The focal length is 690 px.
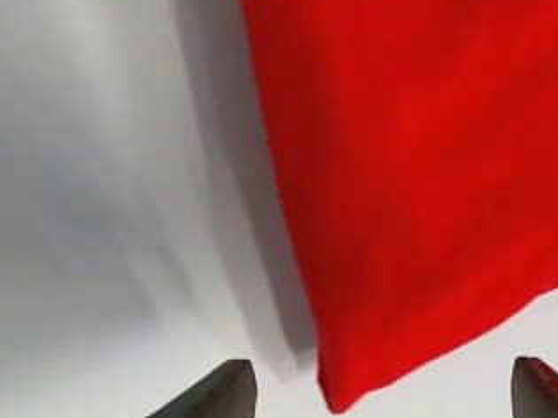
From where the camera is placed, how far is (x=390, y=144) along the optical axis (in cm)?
15.8

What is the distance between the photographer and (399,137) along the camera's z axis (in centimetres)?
15.9

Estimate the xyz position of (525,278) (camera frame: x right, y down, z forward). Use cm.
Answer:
(7.2, 2.0, 19.3)

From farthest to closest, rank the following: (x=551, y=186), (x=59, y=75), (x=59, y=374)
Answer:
(x=551, y=186) > (x=59, y=374) > (x=59, y=75)

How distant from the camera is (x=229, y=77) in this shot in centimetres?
14.6

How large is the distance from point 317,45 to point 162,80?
0.100ft

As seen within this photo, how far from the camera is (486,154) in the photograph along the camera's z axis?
0.174 m

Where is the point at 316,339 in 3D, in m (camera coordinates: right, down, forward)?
(0.010, 0.036, 0.190)

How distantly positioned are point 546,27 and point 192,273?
0.104 metres

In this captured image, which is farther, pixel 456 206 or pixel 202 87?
pixel 456 206

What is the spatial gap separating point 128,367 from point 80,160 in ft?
0.168

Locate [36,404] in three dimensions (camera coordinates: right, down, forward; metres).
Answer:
(-0.052, 0.042, 0.154)

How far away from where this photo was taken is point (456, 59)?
0.158 meters

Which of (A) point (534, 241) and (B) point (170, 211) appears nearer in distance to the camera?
(B) point (170, 211)

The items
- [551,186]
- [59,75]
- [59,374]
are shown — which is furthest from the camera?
[551,186]

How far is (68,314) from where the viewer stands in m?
0.149

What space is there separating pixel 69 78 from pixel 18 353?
0.057 m

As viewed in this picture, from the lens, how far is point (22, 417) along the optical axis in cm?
15.3

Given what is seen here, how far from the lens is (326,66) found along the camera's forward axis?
14.3 centimetres

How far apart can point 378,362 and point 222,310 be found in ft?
0.144

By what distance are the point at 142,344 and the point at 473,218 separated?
0.290ft

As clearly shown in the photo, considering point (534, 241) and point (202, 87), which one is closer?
point (202, 87)

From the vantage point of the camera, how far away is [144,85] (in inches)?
5.42
